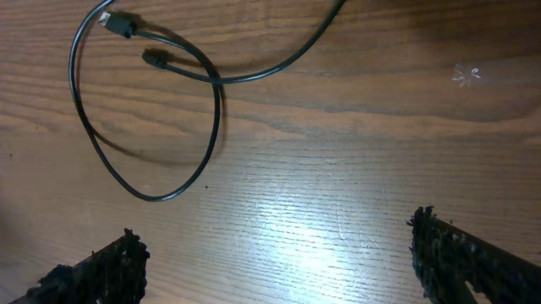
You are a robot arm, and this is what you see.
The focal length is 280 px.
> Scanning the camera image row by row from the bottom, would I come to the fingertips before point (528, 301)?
no
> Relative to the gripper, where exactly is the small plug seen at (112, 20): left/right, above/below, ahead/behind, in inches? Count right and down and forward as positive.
(-5, -3, 7)
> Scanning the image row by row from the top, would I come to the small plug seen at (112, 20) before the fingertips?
yes
